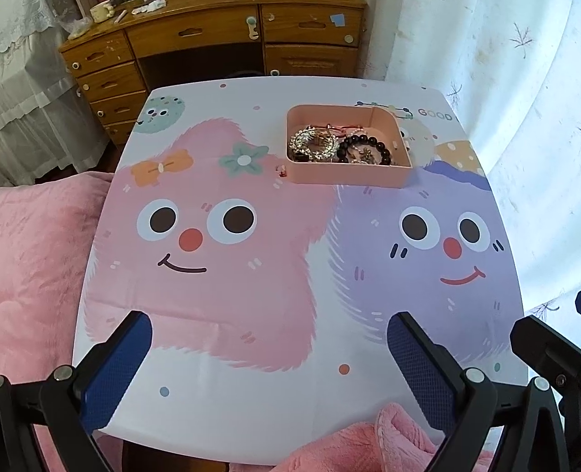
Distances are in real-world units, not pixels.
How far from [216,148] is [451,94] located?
0.511 meters

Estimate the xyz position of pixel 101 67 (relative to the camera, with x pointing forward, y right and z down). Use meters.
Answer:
(0.779, -0.739, -0.683)

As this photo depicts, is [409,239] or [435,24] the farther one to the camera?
[435,24]

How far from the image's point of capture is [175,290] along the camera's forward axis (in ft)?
1.070

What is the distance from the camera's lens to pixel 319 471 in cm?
16.1

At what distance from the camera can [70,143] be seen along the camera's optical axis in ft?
3.220

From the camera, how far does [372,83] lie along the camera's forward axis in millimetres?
516

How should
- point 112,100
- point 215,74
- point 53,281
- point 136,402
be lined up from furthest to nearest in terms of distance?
point 215,74 → point 112,100 → point 53,281 → point 136,402

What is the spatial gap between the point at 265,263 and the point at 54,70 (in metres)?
1.299

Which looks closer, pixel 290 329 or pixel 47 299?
pixel 290 329

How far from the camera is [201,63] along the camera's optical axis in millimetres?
1132

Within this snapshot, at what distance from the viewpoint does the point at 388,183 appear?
1.265ft

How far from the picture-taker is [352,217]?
1.224 ft

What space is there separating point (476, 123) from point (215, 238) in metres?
0.514

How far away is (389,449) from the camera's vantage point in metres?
0.152

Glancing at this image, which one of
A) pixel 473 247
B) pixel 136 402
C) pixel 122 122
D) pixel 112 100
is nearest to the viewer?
pixel 136 402

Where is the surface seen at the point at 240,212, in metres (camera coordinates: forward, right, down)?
(0.374, -0.067, -0.031)

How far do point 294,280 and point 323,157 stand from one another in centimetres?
16.8

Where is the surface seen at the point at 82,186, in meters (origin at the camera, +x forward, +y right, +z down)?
(0.558, -0.524, -0.126)

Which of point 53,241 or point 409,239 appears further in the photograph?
point 53,241

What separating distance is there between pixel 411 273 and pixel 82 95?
1.429 m

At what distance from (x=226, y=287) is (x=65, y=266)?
45.8cm

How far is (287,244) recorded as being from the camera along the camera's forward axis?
0.355m
